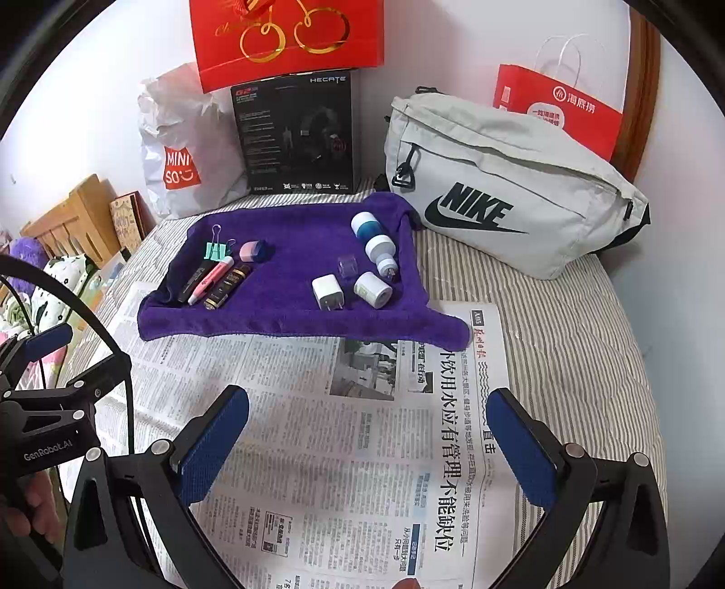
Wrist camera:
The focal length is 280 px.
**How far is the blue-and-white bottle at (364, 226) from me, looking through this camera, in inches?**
13.9

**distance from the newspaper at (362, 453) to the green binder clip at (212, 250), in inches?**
13.4

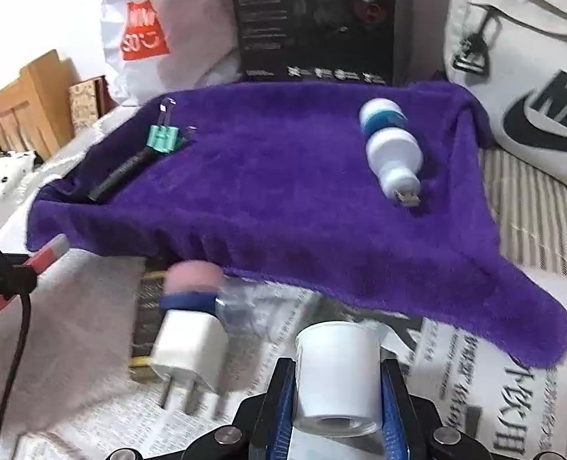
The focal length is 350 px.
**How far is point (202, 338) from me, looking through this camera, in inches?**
5.6

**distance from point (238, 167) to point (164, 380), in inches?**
6.9

